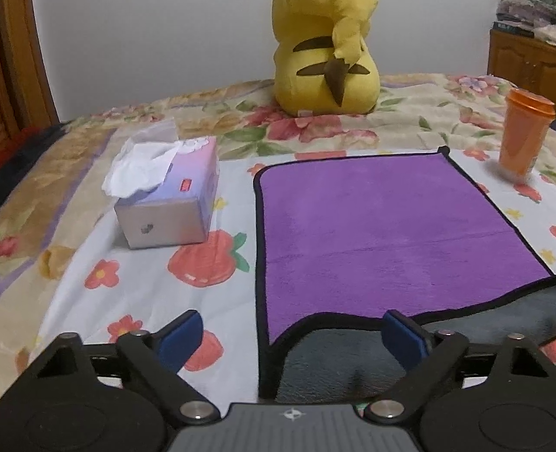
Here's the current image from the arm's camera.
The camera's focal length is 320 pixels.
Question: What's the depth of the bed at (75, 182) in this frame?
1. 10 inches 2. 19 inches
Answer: 2

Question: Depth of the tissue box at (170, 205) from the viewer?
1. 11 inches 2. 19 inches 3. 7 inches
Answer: 1

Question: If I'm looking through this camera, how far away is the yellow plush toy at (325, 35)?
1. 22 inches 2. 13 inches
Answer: 1

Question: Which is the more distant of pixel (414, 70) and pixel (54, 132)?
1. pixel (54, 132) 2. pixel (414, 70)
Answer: 2

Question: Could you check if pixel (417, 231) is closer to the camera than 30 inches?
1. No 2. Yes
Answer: 2

